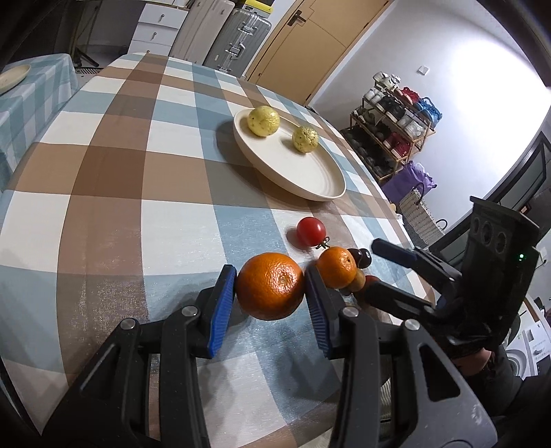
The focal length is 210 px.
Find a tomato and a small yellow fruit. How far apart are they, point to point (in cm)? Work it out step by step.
Tomato: pixel (310, 229), depth: about 23.3 cm
Small yellow fruit: pixel (262, 120), depth: about 31.6 cm
Difference across the image: about 17.7 cm
Depth difference = 31.6 - 23.3 = 8.3 cm
Total distance = sqrt(difference across the image^2 + depth difference^2) = sqrt(17.7^2 + 8.3^2) = 19.5 cm
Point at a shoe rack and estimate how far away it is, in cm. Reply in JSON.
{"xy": [398, 161], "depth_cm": 157.6}
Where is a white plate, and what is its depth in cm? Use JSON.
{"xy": [312, 176], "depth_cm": 36.9}
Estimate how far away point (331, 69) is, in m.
2.456
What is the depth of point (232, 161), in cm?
27.4
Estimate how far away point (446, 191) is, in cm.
145.9
